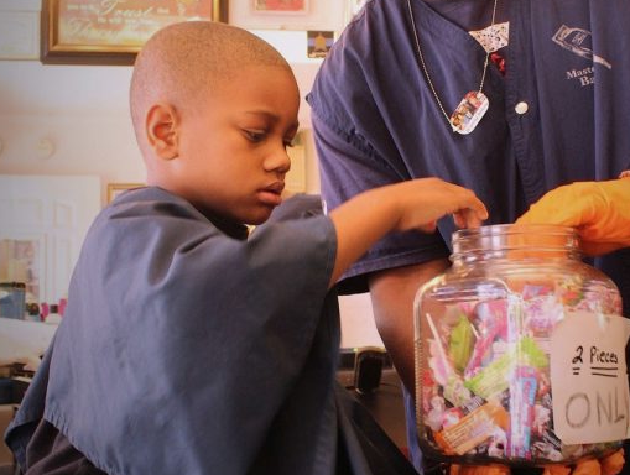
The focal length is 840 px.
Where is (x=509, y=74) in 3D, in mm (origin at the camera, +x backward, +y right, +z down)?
(-1045, 250, -209)

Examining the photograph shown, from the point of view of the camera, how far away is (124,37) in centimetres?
194

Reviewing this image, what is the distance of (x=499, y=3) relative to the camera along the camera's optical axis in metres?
1.07

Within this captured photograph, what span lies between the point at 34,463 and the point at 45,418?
0.16ft

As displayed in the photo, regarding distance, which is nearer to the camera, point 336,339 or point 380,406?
point 336,339

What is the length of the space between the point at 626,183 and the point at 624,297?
0.66ft

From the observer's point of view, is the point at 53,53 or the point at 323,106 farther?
the point at 53,53

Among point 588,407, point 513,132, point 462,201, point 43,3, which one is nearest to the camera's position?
point 588,407

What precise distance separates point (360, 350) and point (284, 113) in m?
1.07

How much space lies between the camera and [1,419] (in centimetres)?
188

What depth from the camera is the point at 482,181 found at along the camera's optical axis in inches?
41.1

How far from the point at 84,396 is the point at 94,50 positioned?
1.30 m

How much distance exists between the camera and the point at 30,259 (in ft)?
6.17

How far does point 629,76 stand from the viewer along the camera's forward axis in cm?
96

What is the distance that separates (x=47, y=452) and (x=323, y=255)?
368mm

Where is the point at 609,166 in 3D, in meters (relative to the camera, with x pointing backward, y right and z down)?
(-0.97, 0.35, -0.08)

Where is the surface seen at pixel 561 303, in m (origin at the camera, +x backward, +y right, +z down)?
(-0.67, 0.20, 0.05)

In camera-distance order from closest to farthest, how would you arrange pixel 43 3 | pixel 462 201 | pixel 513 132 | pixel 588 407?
pixel 588 407, pixel 462 201, pixel 513 132, pixel 43 3

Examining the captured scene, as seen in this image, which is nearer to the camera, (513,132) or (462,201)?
(462,201)

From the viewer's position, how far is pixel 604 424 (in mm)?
670

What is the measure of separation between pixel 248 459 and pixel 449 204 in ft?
1.05

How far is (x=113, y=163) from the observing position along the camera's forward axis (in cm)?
196

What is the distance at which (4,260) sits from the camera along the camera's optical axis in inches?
73.3
